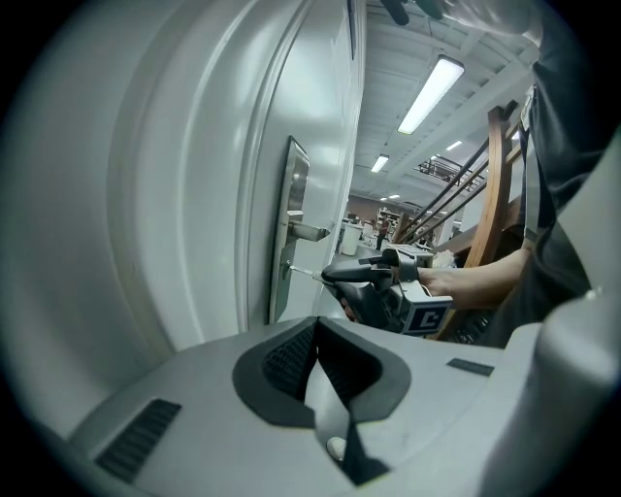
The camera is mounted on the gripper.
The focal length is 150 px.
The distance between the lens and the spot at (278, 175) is 17.6 centimeters.
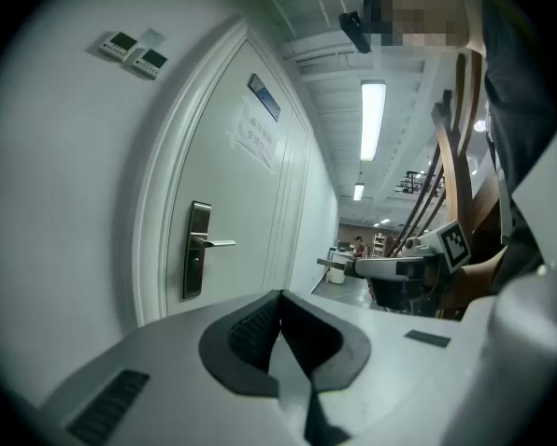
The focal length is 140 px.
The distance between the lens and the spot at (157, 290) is 31.9 centimeters.
